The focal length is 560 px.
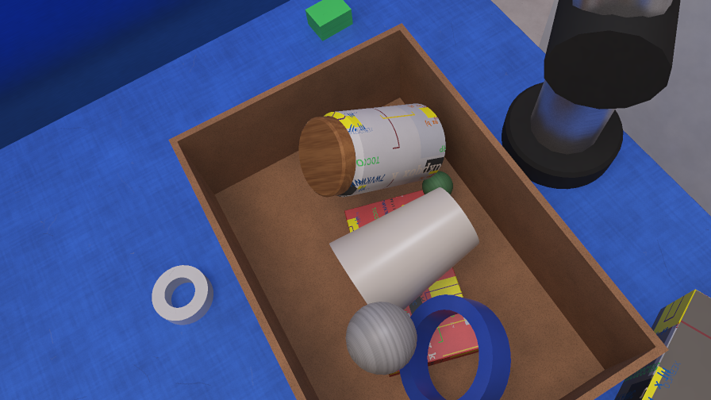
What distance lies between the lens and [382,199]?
617mm

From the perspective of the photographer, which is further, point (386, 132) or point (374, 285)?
point (386, 132)

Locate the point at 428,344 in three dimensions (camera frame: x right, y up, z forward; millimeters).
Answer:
(67, -133, 511)

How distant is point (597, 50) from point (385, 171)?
0.20 metres

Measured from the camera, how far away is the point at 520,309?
1.820 ft

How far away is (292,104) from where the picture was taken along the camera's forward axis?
22.61 inches

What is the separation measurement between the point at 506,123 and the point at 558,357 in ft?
0.82

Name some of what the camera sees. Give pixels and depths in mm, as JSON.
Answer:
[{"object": "cup", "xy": [406, 248], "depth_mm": 472}, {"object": "jar", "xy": [370, 149], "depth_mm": 487}]

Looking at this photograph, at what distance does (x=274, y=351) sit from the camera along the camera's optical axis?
439 mm

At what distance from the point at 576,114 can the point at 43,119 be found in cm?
67.8

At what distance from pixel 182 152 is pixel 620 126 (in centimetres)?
45.3

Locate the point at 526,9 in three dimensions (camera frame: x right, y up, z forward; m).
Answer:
(0.524, 0.582, 1.708)

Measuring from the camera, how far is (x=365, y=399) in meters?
0.53

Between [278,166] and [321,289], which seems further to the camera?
[278,166]

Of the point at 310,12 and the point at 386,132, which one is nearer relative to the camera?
the point at 386,132

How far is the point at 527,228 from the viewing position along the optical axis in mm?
525

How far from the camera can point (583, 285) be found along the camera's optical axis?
0.48m

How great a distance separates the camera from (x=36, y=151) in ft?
2.24
